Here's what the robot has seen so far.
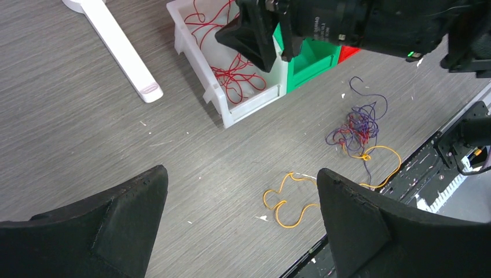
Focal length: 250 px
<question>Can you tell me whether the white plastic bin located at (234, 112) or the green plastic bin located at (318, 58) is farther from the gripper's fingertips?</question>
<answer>The green plastic bin.</answer>
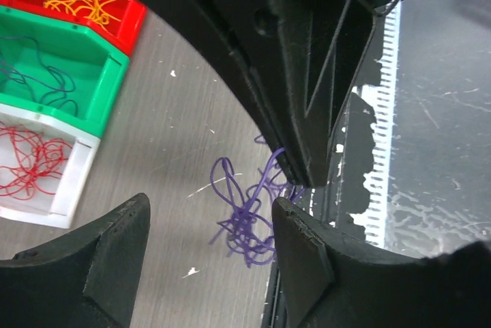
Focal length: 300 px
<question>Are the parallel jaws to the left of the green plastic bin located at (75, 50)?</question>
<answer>No.</answer>
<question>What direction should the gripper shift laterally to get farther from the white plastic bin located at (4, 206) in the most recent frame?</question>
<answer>Right.</answer>
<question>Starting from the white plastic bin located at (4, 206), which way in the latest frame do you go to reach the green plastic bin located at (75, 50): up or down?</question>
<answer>Up.</answer>
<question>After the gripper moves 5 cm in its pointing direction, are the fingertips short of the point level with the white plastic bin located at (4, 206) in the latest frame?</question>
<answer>Yes.</answer>
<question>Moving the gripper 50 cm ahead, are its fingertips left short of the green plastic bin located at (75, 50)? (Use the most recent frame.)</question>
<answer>No.</answer>
